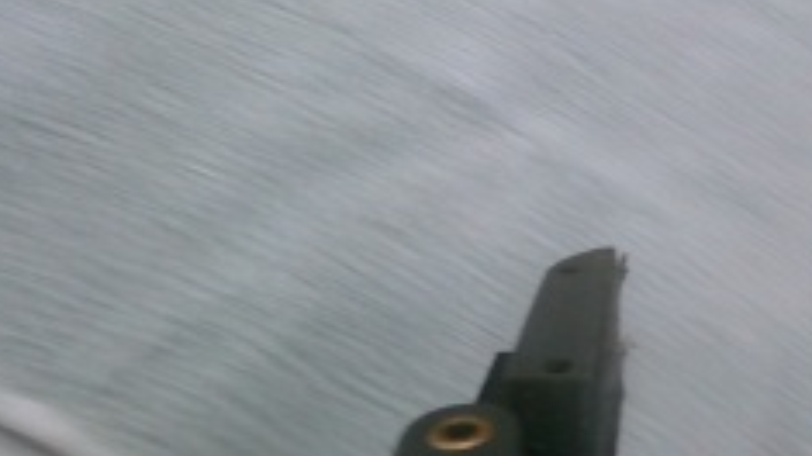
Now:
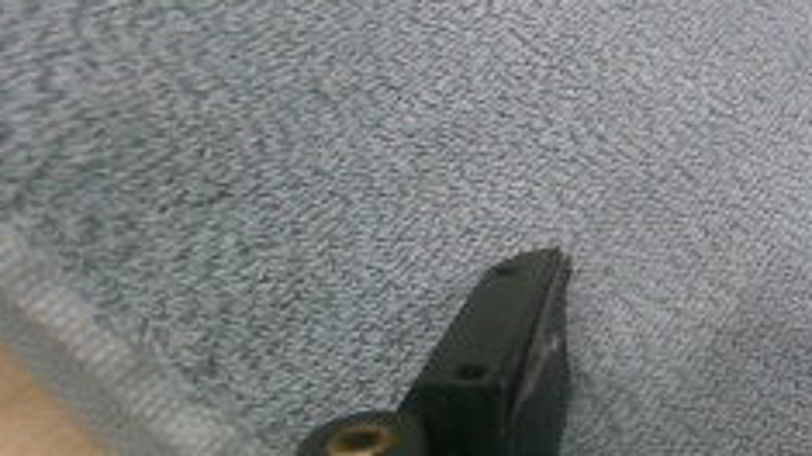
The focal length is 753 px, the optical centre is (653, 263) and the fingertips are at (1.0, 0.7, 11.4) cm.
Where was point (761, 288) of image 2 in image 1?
[416, 207]
